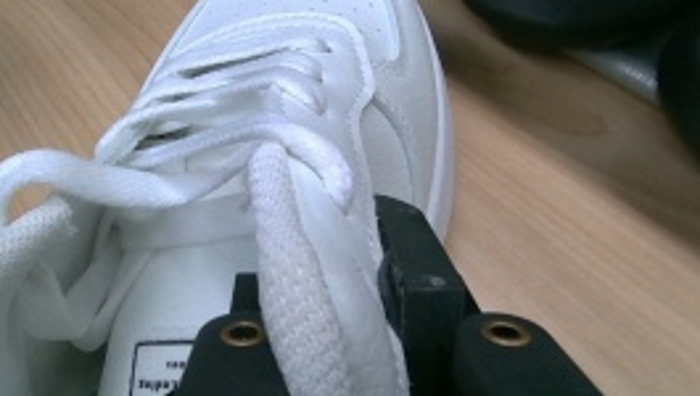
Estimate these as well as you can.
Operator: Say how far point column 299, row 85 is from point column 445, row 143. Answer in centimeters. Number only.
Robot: 7.4
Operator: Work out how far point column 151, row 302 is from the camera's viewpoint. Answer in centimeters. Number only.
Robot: 10.3
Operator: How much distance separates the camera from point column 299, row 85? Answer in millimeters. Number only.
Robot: 117
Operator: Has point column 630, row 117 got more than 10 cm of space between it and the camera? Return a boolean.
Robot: true
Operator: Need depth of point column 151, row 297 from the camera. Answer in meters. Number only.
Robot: 0.104
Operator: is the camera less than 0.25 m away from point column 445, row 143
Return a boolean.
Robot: true
